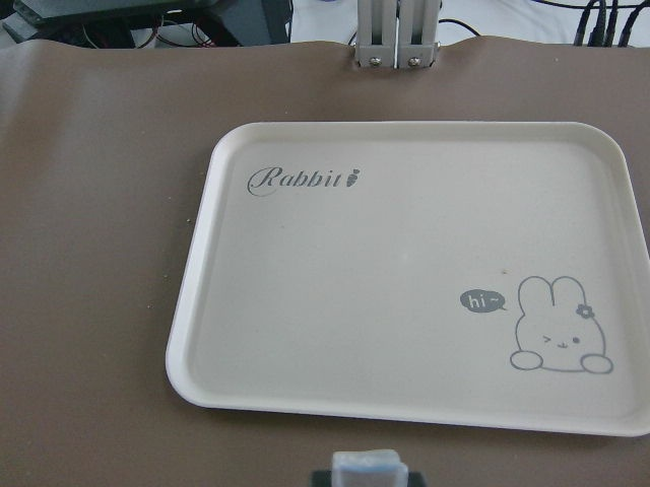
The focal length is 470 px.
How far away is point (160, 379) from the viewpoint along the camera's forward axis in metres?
0.31

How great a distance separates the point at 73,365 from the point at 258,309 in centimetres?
13.0

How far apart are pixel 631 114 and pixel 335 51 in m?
0.25

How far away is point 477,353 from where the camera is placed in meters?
0.30

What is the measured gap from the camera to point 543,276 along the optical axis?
313 mm

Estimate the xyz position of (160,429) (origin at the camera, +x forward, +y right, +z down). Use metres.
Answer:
(0.294, -0.103, 0.118)

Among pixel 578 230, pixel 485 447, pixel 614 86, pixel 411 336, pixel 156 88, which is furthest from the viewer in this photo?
pixel 156 88

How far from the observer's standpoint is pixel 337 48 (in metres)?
0.42

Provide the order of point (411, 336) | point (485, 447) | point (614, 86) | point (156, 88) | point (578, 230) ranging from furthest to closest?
point (156, 88) > point (614, 86) > point (578, 230) > point (411, 336) > point (485, 447)

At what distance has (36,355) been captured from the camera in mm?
324

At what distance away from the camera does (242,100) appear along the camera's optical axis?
41.0cm

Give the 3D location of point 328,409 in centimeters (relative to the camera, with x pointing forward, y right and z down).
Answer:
(28.4, 0.1, 10.2)

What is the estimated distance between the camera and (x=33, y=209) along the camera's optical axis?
37.9 centimetres

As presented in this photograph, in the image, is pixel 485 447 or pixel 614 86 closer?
pixel 485 447

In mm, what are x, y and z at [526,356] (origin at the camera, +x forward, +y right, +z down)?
(292, 125, 71)

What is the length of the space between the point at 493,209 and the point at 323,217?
0.404ft

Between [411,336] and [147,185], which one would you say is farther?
[147,185]

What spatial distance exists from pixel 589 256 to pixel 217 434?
26.9 centimetres

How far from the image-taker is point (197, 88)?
422mm

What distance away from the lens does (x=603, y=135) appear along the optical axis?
34.4cm

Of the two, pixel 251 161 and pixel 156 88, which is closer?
pixel 251 161

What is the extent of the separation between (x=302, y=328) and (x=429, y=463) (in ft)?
0.37

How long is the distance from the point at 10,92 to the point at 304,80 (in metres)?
0.28
